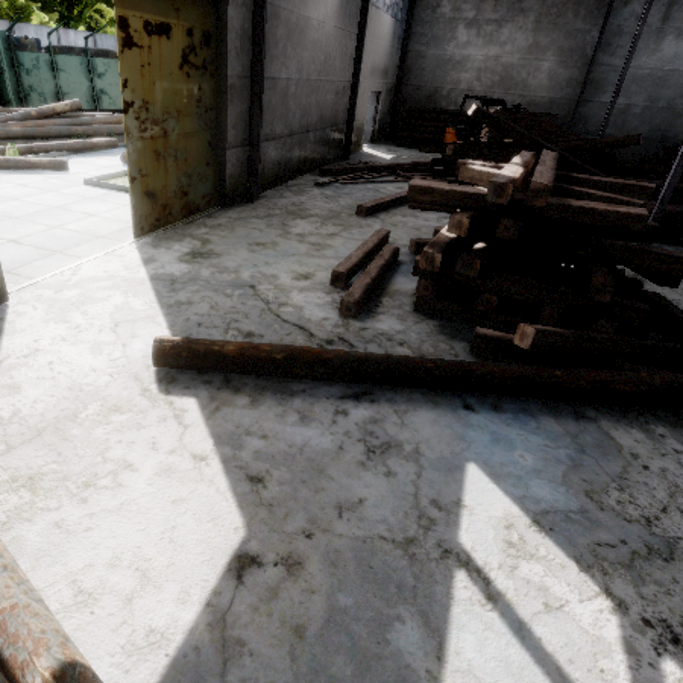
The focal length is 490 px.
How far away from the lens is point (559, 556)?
3442 mm

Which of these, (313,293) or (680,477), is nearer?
(680,477)

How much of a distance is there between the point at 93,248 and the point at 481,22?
21.6 metres

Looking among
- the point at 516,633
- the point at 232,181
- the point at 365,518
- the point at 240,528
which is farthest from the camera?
the point at 232,181

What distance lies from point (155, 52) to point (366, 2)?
11.2 m

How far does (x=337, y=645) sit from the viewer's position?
8.66 feet

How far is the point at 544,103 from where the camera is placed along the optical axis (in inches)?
904

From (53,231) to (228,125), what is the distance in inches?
157

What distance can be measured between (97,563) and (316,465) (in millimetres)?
1697

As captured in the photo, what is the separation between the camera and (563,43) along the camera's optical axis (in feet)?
71.8

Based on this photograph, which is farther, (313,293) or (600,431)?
(313,293)

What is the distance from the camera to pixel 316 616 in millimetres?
2758

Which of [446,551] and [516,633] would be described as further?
[446,551]

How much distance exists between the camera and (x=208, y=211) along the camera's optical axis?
32.7 ft

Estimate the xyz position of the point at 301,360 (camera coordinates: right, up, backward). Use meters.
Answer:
(-0.42, -0.19, -4.69)

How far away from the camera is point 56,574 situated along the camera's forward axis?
2.69 metres

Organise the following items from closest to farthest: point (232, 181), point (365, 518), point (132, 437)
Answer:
point (365, 518), point (132, 437), point (232, 181)

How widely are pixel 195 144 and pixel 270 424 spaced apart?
691 centimetres

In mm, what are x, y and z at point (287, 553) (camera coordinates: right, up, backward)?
(-366, -1374, -3094)

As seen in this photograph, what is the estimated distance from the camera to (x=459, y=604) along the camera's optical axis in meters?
2.99

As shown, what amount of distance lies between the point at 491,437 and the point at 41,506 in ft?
12.0

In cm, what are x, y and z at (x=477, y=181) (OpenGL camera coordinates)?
(199, 241, -769)

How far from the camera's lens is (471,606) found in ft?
9.82
